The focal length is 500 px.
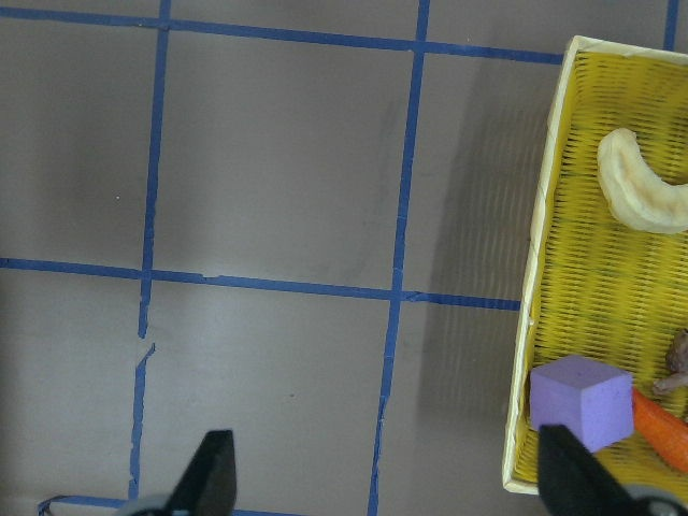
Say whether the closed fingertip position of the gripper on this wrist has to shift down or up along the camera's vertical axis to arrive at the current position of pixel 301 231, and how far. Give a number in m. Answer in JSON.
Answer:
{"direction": "up", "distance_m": 0.085}

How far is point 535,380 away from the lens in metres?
0.444

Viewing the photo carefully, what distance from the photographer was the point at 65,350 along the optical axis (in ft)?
1.618

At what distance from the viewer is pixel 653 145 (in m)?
0.469

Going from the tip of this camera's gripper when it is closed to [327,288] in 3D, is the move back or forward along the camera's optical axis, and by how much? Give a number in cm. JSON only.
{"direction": "forward", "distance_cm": 32.7}

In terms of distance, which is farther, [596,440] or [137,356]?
[137,356]

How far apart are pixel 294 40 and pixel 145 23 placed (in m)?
0.141

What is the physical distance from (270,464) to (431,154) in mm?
345

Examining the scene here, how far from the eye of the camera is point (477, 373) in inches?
19.39

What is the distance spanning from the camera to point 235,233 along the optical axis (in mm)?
484

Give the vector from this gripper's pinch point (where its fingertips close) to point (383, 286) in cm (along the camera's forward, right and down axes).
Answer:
(32.6, 2.5, -3.2)

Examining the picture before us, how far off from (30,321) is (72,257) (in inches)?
3.07

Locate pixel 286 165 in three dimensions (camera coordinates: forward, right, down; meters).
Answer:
(0.479, -0.056, -0.091)

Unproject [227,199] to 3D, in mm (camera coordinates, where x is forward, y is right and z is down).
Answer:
(481, -114, -58)

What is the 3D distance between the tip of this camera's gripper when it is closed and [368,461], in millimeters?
368

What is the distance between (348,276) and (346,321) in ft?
0.146

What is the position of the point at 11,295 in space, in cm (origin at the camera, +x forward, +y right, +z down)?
(49.0, -33.0, 3.5)

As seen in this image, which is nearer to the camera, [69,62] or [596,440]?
[596,440]

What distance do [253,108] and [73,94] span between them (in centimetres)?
17.2

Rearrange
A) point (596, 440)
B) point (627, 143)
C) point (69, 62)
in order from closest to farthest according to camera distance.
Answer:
point (596, 440) < point (627, 143) < point (69, 62)

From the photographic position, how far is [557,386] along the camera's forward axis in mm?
423

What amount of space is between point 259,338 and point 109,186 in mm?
206

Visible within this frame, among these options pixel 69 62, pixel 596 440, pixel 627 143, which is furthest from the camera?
pixel 69 62

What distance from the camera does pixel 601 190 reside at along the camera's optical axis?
47.2 cm

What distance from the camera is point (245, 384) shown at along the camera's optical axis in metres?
0.494

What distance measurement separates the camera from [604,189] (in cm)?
45.0
